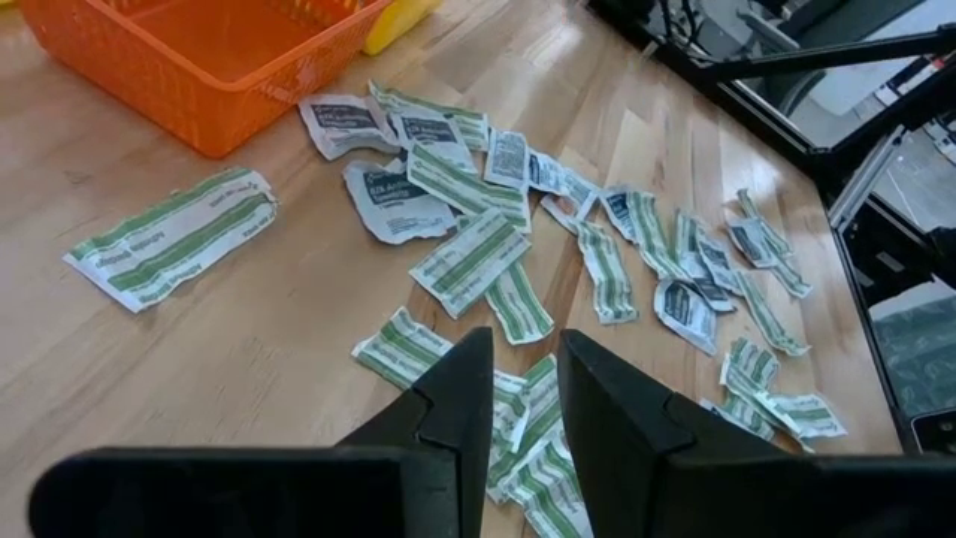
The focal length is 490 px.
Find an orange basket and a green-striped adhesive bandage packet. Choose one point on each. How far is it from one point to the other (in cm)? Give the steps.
Orange basket: pixel (154, 54), depth: about 18.3 cm
Green-striped adhesive bandage packet: pixel (138, 260), depth: about 19.2 cm
Difference in the image plane: about 8.0 cm
Depth difference = 19.2 - 18.3 = 0.9 cm
Total distance = sqrt(difference in the image plane^2 + depth difference^2) = sqrt(8.0^2 + 0.9^2) = 8.1 cm
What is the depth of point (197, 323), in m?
0.19
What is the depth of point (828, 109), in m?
3.50
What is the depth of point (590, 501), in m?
0.08
